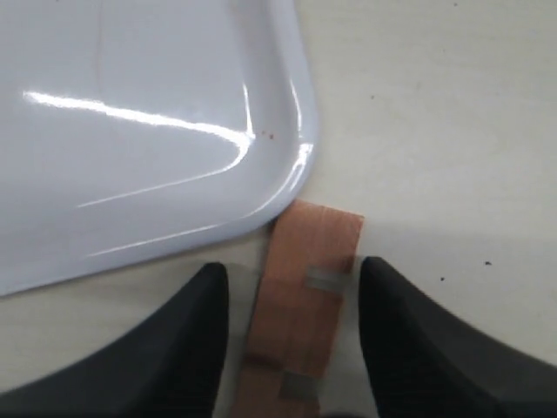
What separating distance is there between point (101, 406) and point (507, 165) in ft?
0.41

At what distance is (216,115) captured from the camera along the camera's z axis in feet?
0.43

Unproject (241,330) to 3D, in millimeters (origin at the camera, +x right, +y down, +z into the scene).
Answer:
(-11, 42, 129)

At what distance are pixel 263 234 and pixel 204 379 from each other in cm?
4.8

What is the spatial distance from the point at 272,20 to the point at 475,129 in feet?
0.23

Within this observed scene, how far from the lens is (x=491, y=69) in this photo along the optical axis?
0.437 ft

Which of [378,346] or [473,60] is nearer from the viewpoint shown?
[378,346]

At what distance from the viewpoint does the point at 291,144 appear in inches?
4.97

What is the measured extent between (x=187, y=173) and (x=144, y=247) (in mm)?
25

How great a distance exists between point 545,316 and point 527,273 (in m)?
0.01

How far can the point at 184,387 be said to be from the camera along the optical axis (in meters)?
0.07

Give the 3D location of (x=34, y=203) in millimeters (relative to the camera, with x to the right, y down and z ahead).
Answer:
(-74, 3, 132)

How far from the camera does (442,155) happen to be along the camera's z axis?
132 mm

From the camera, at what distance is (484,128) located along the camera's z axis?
13.2 cm

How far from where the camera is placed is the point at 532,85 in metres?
0.13

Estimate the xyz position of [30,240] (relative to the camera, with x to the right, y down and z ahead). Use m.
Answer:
(-0.074, 0.015, 0.131)

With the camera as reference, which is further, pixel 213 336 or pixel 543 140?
pixel 543 140

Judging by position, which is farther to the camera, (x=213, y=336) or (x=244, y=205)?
(x=244, y=205)

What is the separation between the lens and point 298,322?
128 mm

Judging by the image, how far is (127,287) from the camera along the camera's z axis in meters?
0.13

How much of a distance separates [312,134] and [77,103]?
7.3cm
